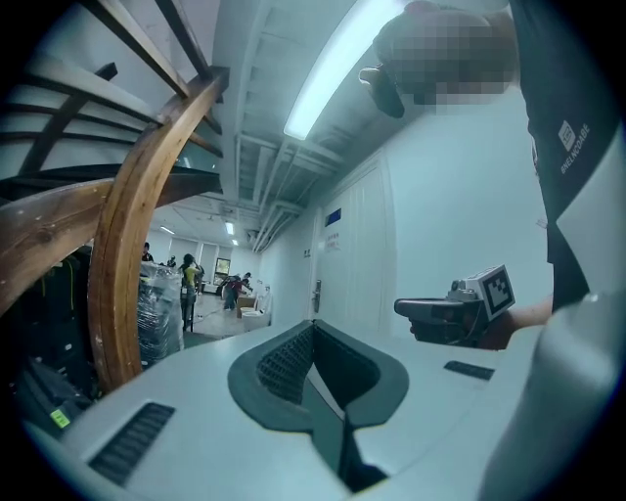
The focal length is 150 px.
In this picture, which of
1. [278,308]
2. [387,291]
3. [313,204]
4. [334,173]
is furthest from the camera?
[278,308]

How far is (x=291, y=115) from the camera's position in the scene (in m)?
0.94

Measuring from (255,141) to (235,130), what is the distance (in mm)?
247

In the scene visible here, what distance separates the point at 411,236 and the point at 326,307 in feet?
3.51

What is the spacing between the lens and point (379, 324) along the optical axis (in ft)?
2.90

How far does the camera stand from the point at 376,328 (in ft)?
2.93

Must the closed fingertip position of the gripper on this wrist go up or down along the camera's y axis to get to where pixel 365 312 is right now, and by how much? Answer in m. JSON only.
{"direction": "down", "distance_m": 0.412}

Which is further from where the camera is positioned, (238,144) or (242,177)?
(242,177)

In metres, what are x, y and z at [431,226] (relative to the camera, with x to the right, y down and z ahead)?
(0.652, -0.131, 0.694)

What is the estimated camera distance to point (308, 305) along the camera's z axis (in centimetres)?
174.3

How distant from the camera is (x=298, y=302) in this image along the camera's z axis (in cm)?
211.9

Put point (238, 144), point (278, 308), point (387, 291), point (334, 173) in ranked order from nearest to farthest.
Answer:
point (387, 291) < point (238, 144) < point (334, 173) < point (278, 308)

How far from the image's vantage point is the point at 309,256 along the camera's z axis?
2.05 m

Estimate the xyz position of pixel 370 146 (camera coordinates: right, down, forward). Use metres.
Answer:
(0.549, -1.036, 1.244)

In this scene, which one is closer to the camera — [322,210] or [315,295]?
[315,295]

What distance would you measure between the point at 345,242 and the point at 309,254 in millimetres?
786

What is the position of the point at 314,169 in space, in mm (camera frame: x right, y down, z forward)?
(-9, -1008, 1716)

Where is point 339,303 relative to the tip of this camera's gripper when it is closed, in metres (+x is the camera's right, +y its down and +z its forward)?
(0.217, 0.441, 1.180)

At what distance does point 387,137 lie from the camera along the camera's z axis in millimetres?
1041

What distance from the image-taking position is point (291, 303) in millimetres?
2359

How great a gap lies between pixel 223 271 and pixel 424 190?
6213 millimetres

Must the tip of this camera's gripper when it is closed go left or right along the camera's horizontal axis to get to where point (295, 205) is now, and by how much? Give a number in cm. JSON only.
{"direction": "left", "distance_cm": 35.4}

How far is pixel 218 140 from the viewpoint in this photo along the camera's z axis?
4.119ft

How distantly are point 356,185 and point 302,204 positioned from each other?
4.764 ft

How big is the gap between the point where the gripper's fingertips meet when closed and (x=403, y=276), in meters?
0.88

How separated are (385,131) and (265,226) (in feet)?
11.00

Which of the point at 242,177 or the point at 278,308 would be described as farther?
the point at 278,308
